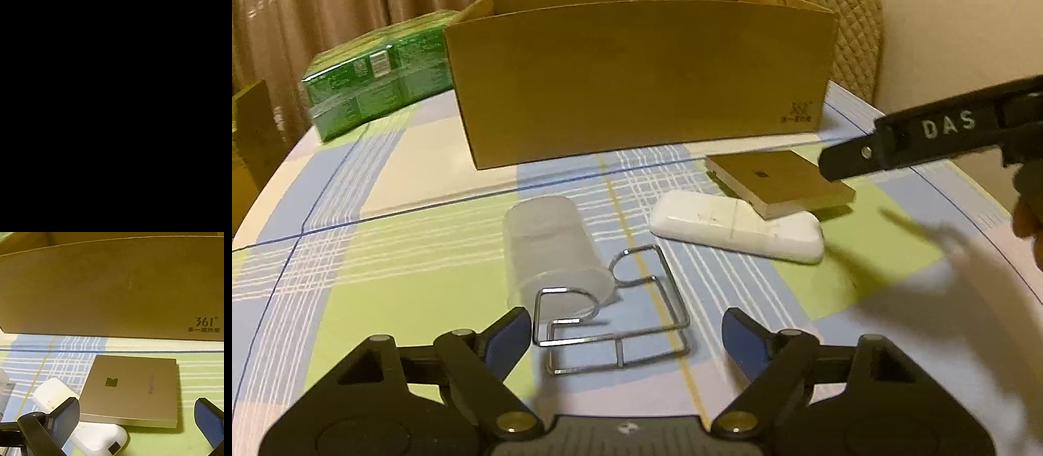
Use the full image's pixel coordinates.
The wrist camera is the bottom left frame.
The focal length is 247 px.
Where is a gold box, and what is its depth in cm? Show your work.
Pixel: (134, 388)
Edge pixels: (83, 387), (179, 394)
Apparent span = sqrt((179 - 83)^2 + (394 - 387)^2) = 96 px
True span ≈ 9.0 cm
Depth = focal length * true span / apparent span = 247 * 9.0 / 96 = 23.2 cm
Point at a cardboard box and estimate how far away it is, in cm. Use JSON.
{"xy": [112, 286], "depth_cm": 25.5}
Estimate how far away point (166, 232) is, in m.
0.397
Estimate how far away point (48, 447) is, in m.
0.069
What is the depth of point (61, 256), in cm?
23.8
